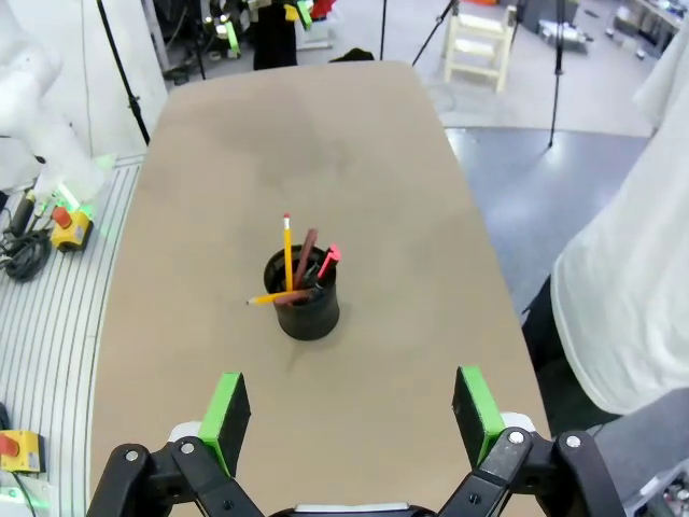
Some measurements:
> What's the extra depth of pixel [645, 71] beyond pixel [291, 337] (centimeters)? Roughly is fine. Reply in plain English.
Something like 260cm.
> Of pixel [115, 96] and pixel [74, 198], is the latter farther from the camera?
No.
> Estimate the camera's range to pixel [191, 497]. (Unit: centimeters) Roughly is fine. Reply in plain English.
About 9cm from the camera.
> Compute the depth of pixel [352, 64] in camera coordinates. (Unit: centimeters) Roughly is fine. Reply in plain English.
It's roughly 87cm from the lens.
